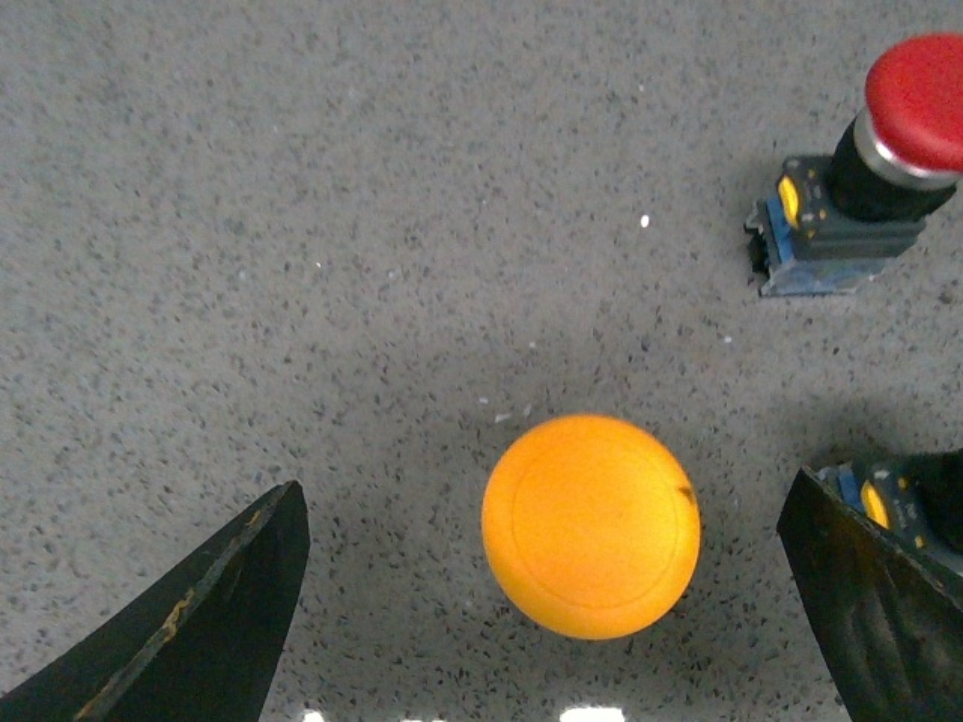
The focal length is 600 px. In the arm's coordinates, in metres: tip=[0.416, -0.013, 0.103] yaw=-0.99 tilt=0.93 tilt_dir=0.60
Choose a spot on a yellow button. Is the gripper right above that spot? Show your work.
Yellow button: at (590, 510)
Spot straight below the gripper: (541, 480)
Gap right in the picture: about 0.008 m
Gap up in the picture: about -0.005 m
Picture right, in the arm's axes = (cos(yaw), sin(yaw)) = (cos(-0.99), sin(-0.99)) = (0.549, -0.836)
Picture up, in the arm's axes = (-sin(yaw), cos(yaw)) = (0.836, 0.549)
Move = gap right * picture right + gap up * picture up = 0.008 * (0.549, -0.836) + (-0.005) * (0.836, 0.549) = (0.000, -0.009) m
New position = tip + move = (0.416, -0.013) + (0.000, -0.009) = (0.416, -0.022) m
Length of the move = sqrt(0.000^2 + (-0.009)^2) = 0.009 m
Lined up (within 0.02 m)? 0.009 < 0.02, so yes
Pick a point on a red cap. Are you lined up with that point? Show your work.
Red cap: at (914, 83)
Spot straight below the gripper: (541, 480)
Gap right in the picture: about 0.088 m
Gap up in the picture: about 0.092 m
Picture right, in the arm's axes = (cos(yaw), sin(yaw)) = (cos(-0.99), sin(-0.99)) = (0.549, -0.836)
Picture up, in the arm's axes = (-sin(yaw), cos(yaw)) = (0.836, 0.549)
Move = gap right * picture right + gap up * picture up = 0.088 * (0.549, -0.836) + 0.092 * (0.836, 0.549) = (0.125, -0.023) m
New position = tip + move = (0.416, -0.013) + (0.125, -0.023) = (0.541, -0.036) m
Length of the move = sqrt(0.125^2 + (-0.023)^2) = 0.127 m
Lined up (within 0.02 m)? 0.127 >= 0.02, so no
